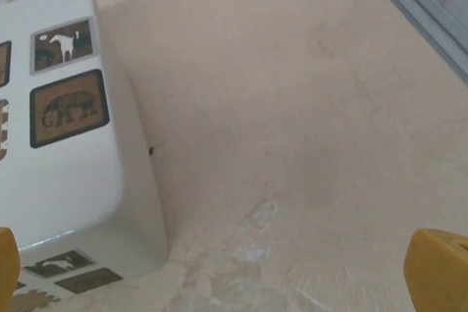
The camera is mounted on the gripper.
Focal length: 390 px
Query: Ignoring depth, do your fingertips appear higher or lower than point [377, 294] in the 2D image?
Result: In the 2D image, the fingertips appear higher than point [377, 294].
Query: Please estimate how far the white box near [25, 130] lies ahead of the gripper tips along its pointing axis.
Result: That'd be 4 inches.
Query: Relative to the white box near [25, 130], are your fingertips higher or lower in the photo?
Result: The fingertips are lower in the photo.
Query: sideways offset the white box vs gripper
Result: That's 4 inches left.
